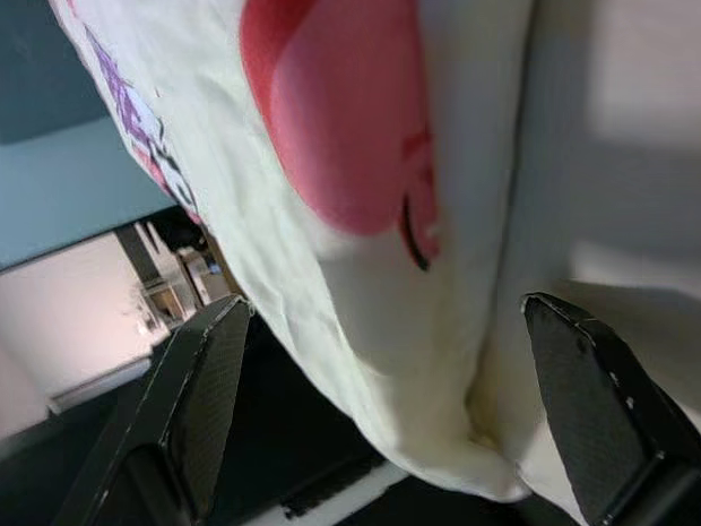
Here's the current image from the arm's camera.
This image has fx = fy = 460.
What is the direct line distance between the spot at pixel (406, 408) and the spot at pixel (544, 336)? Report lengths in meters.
The actual distance between the spot at pixel (406, 408) and the spot at pixel (544, 336) is close to 0.048 m.

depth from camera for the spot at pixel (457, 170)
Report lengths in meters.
Along the camera's viewing axis, the spot at pixel (457, 170) is 0.088 m out.

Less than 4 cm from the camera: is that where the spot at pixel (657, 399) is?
No

